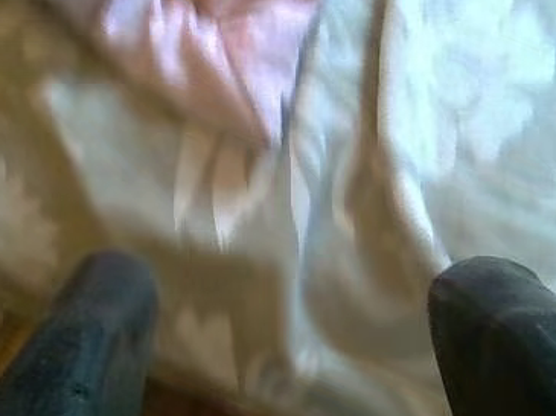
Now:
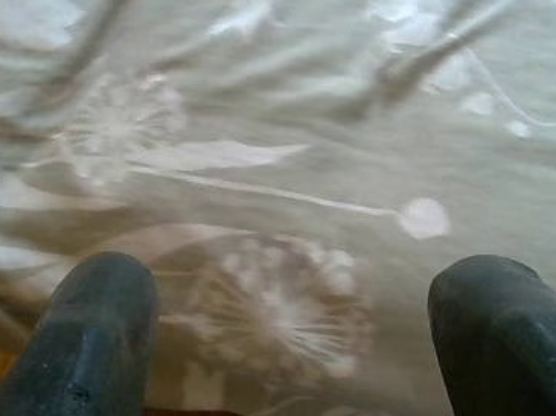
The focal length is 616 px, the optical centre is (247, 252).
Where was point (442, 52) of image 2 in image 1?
out of view
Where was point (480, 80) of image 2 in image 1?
out of view
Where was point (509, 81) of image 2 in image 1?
out of view
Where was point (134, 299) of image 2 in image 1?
on the gripper
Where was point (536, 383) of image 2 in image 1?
on the gripper
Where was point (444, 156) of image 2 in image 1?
out of view
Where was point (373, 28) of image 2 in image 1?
out of view
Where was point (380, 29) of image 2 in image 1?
out of view
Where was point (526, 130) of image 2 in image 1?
out of view
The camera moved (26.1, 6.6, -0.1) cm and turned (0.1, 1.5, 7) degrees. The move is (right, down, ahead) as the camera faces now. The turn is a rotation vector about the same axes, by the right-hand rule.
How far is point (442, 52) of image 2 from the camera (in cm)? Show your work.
Match in image 1: out of view, so can't triangulate
Estimated depth ≈ 30.3 cm
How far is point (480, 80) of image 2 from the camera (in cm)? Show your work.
Match in image 1: out of view, so can't triangulate
Estimated depth ≈ 30.0 cm
